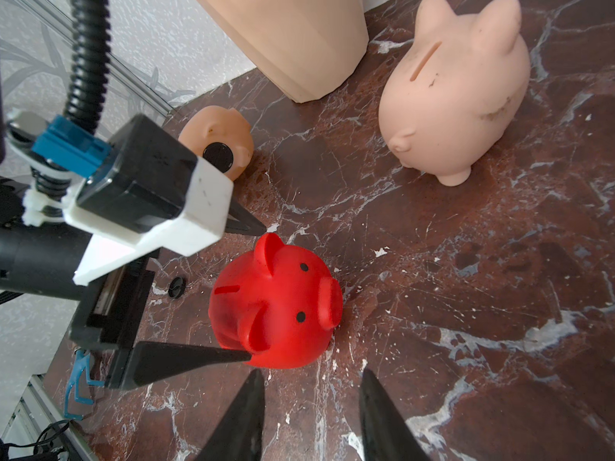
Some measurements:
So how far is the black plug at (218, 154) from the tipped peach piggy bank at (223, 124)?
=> 4.1 cm
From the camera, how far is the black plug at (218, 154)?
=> 39.1 cm
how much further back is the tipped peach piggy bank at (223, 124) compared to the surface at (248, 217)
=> 16.2 cm
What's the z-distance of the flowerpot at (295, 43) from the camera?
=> 32.4 cm
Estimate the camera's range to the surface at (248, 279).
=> 20.0 cm
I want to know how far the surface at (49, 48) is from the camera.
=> 61.7 cm
